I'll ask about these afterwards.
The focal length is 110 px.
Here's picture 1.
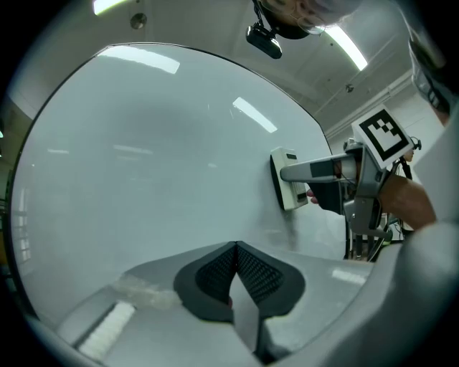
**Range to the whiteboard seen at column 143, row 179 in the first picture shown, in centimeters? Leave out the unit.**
11.4

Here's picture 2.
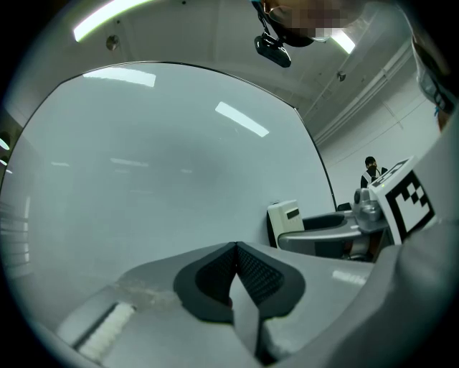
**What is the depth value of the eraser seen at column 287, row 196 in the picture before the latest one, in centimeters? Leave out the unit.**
16.6

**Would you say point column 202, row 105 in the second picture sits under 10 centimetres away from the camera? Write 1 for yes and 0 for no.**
0

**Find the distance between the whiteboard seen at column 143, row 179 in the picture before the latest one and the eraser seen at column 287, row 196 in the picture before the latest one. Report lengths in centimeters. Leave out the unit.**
21.2

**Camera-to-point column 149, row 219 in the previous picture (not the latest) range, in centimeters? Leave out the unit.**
10.7

